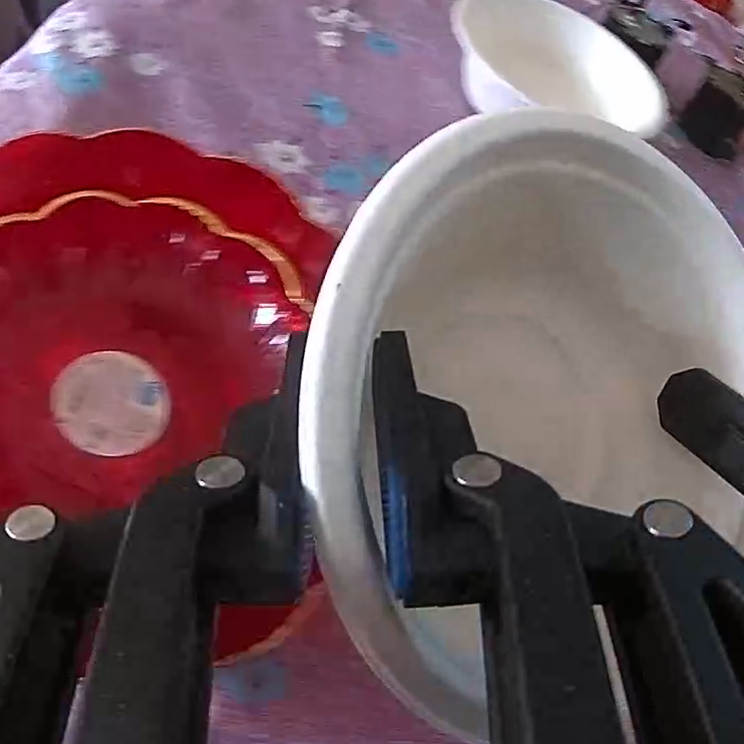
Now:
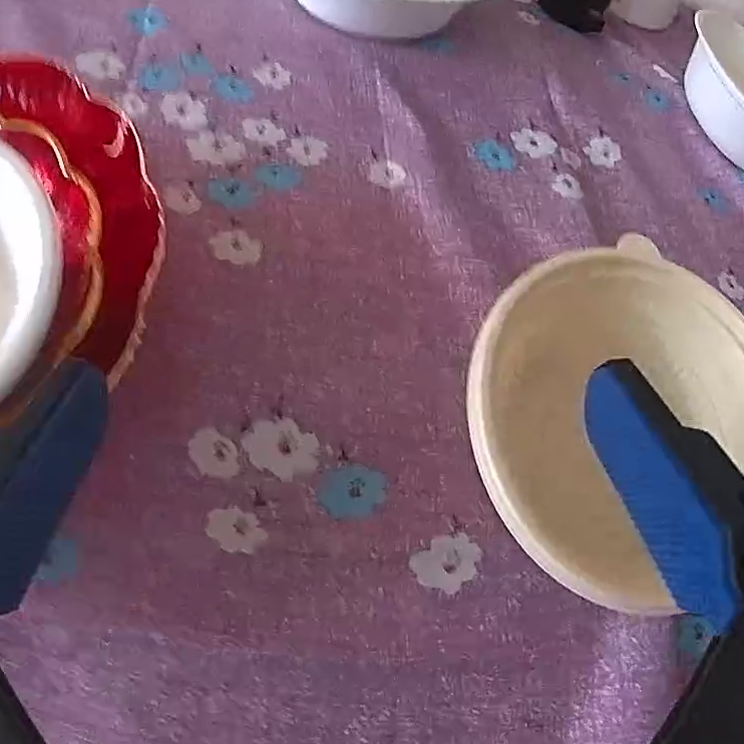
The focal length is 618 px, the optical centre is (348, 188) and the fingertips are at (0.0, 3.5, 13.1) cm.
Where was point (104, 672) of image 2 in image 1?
out of view
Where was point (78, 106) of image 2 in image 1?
[296, 225]
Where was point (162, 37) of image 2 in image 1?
[343, 130]
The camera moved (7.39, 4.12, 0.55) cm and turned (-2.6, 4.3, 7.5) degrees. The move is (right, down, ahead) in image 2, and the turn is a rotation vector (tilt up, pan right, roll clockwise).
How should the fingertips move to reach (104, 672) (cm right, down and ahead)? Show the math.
Same point in image 1: out of view, so can't triangulate
Estimated depth ≈ 13.3 cm
Right of the camera ≈ -7.4 cm
Down from the camera ≈ 14.7 cm
From the fingertips = (right, down, depth) - fingertips = (-7.4, 14.7, 13.3) - (0.0, 3.5, 13.1) = (-7.4, 11.2, 0.2) cm
Is that point where the fingertips would close? no
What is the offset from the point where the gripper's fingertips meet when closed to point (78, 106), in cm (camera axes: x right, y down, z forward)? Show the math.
Same point in image 1: (296, 225)
Lens distortion: too large to triangulate
Estimated depth ≈ 23.4 cm
Right of the camera ≈ -11.0 cm
Down from the camera ≈ -3.3 cm
From the fingertips = (right, down, depth) - fingertips = (-11.0, -3.3, 23.4) - (0.0, 3.5, 13.1) = (-11.0, -6.8, 10.3) cm
Is that point where the fingertips would close? no
